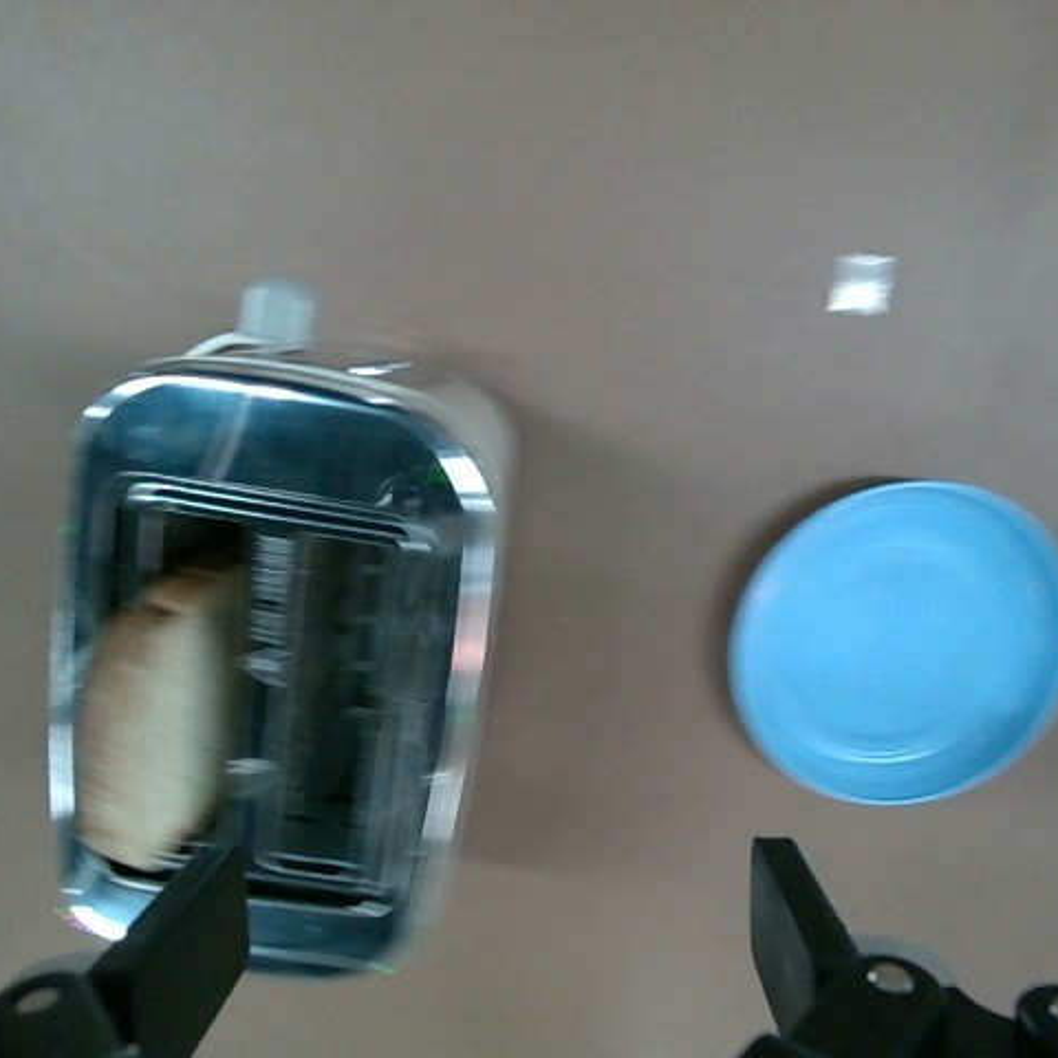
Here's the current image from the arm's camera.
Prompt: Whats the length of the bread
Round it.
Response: 10 centimetres.

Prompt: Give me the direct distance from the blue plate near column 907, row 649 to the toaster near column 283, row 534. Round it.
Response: 37 centimetres.

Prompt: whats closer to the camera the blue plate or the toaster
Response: The toaster.

